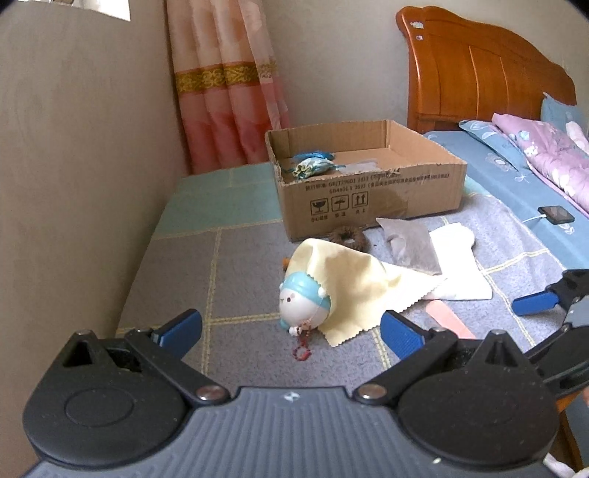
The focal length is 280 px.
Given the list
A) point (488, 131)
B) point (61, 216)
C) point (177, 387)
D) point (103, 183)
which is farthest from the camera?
point (488, 131)

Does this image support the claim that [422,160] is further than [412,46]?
No

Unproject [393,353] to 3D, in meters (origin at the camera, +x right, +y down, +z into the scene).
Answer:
(0.082, 0.086, 0.201)

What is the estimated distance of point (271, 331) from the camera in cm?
23.1

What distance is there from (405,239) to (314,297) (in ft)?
0.424

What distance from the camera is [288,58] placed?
0.935 meters

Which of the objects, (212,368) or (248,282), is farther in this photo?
(248,282)

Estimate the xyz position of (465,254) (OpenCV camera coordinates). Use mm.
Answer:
(194, 7, 264)

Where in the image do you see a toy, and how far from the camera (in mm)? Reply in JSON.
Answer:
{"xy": [304, 303], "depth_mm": 206}

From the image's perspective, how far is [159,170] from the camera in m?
0.484

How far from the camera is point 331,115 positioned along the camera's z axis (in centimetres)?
112.0

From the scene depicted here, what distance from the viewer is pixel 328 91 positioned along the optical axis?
41.35 inches

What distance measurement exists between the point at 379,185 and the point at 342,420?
0.925 feet

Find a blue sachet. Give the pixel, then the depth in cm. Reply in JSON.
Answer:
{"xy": [311, 167], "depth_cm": 40.7}

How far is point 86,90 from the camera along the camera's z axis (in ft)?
0.729

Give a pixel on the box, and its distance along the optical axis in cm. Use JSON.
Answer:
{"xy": [368, 191], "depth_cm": 29.8}

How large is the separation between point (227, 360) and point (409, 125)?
49.12 inches

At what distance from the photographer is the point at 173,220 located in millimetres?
391

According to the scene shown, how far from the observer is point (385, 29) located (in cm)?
87.8

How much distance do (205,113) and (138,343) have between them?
0.731 metres
